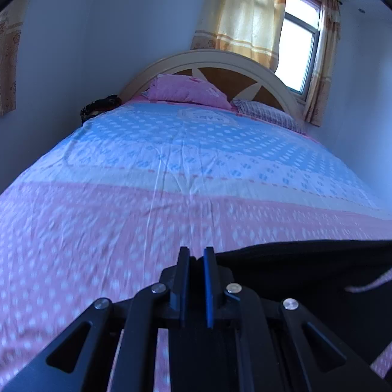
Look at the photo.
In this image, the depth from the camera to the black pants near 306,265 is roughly 0.130 m.
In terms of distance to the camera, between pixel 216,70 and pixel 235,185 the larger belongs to pixel 216,70.
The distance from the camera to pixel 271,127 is 1.089 m.
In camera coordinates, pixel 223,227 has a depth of 0.272 m.
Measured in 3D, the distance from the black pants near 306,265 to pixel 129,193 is 0.270 m.
